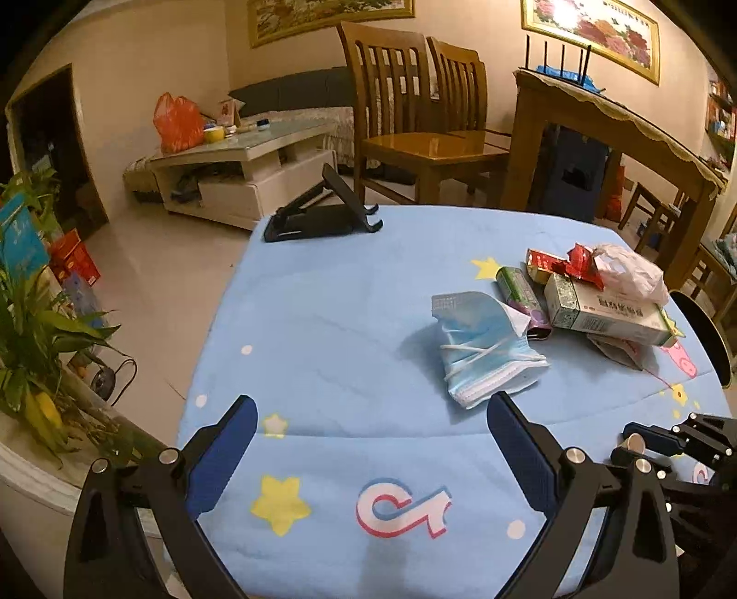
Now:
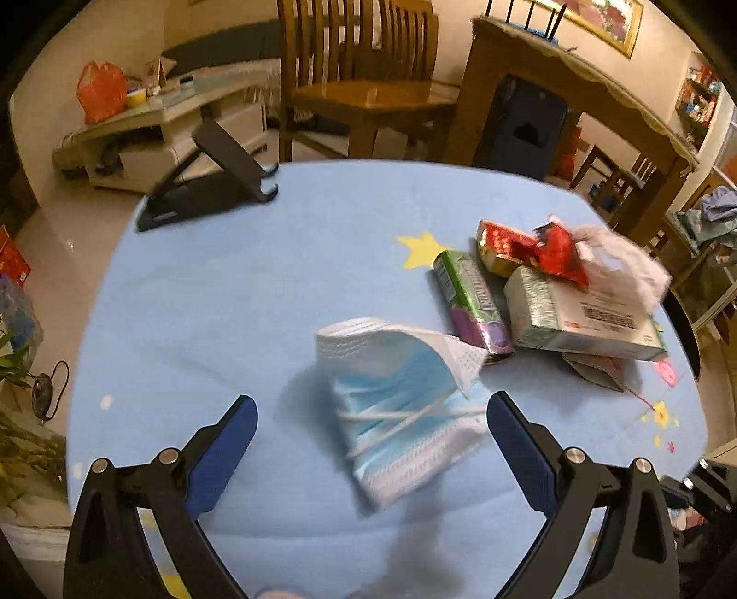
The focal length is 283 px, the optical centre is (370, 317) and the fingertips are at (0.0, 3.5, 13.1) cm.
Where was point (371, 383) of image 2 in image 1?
[463, 326]
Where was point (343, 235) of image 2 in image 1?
[432, 256]
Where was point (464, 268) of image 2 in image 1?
[516, 277]
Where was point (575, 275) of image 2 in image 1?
[592, 278]
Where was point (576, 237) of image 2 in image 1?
[594, 253]
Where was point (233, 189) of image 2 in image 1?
[345, 219]
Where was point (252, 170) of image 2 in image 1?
[360, 207]
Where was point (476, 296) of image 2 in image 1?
[525, 294]
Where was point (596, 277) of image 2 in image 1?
[610, 281]
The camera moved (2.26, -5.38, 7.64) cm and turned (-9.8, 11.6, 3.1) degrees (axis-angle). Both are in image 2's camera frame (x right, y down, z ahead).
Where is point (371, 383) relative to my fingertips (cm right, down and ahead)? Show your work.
Same point in image 1: (463, 326)
Lens distortion: small
With the camera's turn undone = (463, 326) rotated by (9.8, -11.6, -3.1) degrees = (402, 274)
Shift in y = 274 - 383 = -109 px
Pixels from centre = 274 - 317 = -43 px
Depth = (focal length * move down - pixels from centre * move ahead) / shift = (283 * (-5.38) - (-43) * 7.64) / (-109) = (-1522.54 - (-328.52)) / (-109) = -1194.02 / (-109) = 11.0 cm
Right of the camera = (x - centre x) * depth / focal length = (371 - 370) * 11.0 / 283 = 0.0 cm
Down from the camera = (y - centre y) * depth / focal length = (383 - 317) * 11.0 / 283 = 2.6 cm
From the fingertips = (right, down, depth) - fingertips = (0.0, 2.6, 11.0) - (0.0, 3.5, 13.1) = (0.0, -0.9, -2.1) cm
If I closed now, would that point be between the fingertips? maybe
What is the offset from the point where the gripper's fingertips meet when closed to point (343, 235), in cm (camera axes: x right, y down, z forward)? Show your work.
Same point in image 1: (432, 256)
Lens distortion: small
With the camera's turn undone = (432, 256) rotated by (9.8, -11.6, -3.1) degrees = (371, 203)
Shift in y = 203 - 235 = -32 px
Pixels from centre = 203 - 317 = -114 px
Depth = (focal length * move down - pixels from centre * move ahead) / shift = (283 * (-5.38) - (-114) * 7.64) / (-32) = (-1522.54 - (-870.96)) / (-32) = -651.58 / (-32) = 20.4 cm
Right of the camera = (x - centre x) * depth / focal length = (343 - 370) * 20.4 / 283 = -1.9 cm
Down from the camera = (y - centre y) * depth / focal length = (235 - 317) * 20.4 / 283 = -5.9 cm
From the fingertips = (right, down, depth) - fingertips = (-1.9, -5.9, 20.4) - (0.0, 3.5, 13.1) = (-1.9, -9.4, 7.3) cm
If I closed now, would that point be between the fingertips? no
